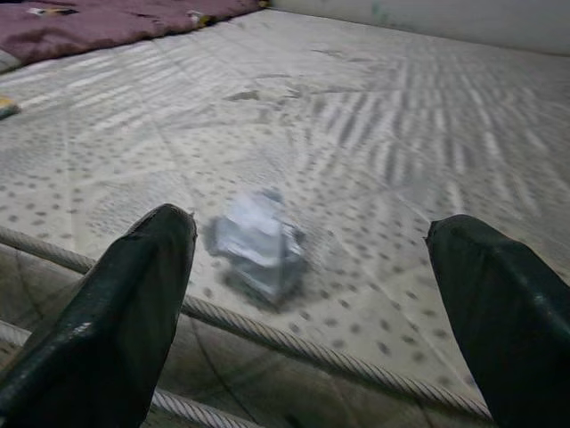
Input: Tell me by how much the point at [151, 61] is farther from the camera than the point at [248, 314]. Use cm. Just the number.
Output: 44.5
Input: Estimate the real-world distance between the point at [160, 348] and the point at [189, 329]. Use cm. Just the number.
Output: 16.7
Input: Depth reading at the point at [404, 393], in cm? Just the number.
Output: 20.6
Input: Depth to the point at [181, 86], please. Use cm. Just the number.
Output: 58.6
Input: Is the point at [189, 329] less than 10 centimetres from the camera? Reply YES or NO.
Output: NO
